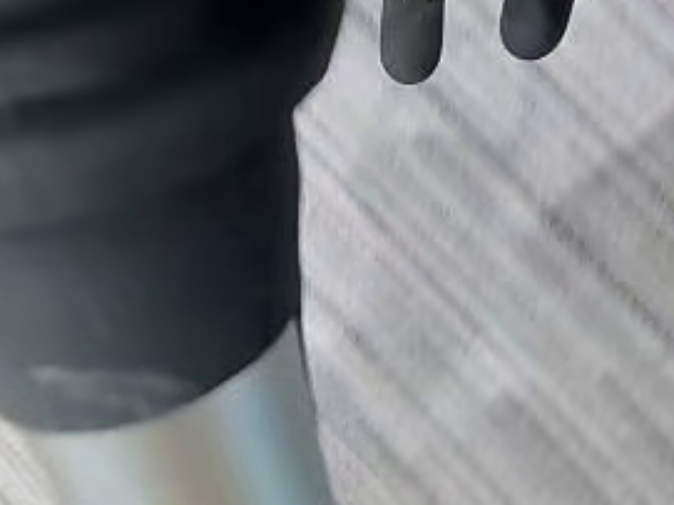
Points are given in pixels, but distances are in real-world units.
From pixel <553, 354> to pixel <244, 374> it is 21 inches.
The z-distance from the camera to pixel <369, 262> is 24 inches.
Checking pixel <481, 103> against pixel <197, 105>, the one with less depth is pixel <197, 105>.
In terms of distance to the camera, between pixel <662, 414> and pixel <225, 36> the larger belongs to pixel <662, 414>.
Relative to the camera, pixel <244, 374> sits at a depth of 3 inches.
